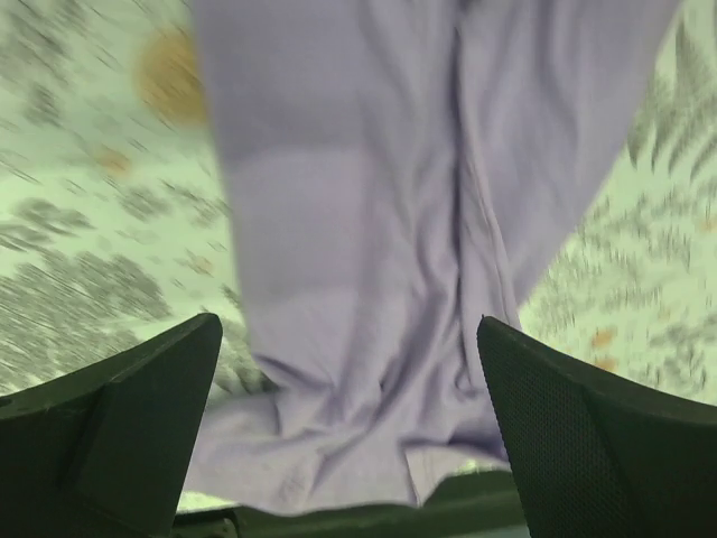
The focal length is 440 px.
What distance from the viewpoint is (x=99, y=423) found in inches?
3.17

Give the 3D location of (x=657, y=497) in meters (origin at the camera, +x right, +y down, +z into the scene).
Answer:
(0.044, 0.032, 0.063)

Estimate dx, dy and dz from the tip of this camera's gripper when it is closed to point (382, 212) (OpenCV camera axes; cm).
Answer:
(1.9, -5.1, 8.8)

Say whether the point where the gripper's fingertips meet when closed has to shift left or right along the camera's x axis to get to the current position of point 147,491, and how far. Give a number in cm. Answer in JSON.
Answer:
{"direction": "left", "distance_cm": 4.5}

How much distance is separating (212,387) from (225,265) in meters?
0.097

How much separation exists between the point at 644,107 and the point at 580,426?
0.717 feet

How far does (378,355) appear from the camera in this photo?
0.983ft

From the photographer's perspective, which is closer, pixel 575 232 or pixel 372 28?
pixel 372 28

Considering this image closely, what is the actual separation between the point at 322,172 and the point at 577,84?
0.134m

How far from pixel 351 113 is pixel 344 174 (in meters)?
0.030

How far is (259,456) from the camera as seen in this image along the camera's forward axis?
1.113ft

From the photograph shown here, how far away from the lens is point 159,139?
200 mm

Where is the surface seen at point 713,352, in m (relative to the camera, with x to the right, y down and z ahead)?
(0.301, 0.066, 0.360)

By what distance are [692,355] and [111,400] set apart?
1.415 feet

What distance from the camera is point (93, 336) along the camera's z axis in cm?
25.4

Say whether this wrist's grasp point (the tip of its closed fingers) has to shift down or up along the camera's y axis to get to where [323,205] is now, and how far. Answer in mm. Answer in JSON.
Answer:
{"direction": "up", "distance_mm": 53}

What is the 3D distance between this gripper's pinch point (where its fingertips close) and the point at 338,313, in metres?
0.124

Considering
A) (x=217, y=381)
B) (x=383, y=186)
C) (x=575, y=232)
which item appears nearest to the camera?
(x=383, y=186)

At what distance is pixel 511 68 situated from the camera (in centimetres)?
20.6

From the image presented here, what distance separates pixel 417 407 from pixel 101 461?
0.282 meters

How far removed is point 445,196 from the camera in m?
0.238

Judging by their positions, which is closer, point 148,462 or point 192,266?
point 148,462

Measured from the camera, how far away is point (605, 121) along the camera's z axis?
0.751ft

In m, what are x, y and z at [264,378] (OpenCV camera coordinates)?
(-0.057, 0.070, 0.295)

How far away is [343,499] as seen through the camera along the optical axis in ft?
1.280

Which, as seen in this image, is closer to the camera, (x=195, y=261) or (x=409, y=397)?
(x=195, y=261)

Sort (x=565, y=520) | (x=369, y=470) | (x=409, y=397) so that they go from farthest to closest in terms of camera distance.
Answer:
(x=369, y=470)
(x=409, y=397)
(x=565, y=520)
